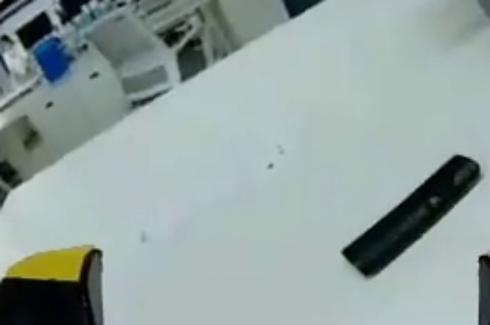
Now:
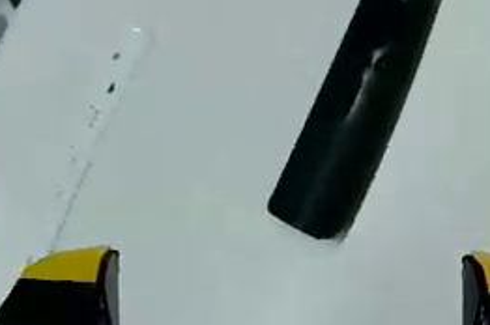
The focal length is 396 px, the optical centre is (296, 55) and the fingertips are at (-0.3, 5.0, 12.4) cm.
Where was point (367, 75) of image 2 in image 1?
[422, 209]
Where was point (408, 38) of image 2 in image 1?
[449, 199]
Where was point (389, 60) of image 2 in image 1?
[437, 205]
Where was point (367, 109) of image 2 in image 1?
[415, 223]
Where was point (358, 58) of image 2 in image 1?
[423, 197]
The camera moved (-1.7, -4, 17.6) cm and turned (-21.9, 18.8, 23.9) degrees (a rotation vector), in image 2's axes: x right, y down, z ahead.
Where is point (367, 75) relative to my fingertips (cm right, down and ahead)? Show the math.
Match in image 1: (422, 209)
Lens distortion: too large to triangulate
Estimated depth ≈ 19.5 cm
Right of the camera = (x - centre x) · depth / focal length = (367 - 296) · 19.5 / 396 = 3.5 cm
Down from the camera = (y - centre y) · depth / focal length = (75 - 55) · 19.5 / 396 = 1.0 cm
From the fingertips = (right, down, depth) - fingertips = (3.5, 1.0, 19.5) - (-0.3, 5.0, 12.4) = (3.8, -4.0, 7.1) cm
If I closed now, would that point be between the fingertips? no
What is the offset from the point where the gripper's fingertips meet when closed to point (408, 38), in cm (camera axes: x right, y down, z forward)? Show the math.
Match in image 1: (449, 199)
Lens distortion: too large to triangulate
Estimated depth ≈ 19.6 cm
Right of the camera ≈ 5.7 cm
Down from the camera ≈ -0.9 cm
From the fingertips = (right, down, depth) - fingertips = (5.7, -0.9, 19.6) - (-0.3, 5.0, 12.4) = (6.0, -5.9, 7.2) cm
If I closed now, would that point be between the fingertips? no
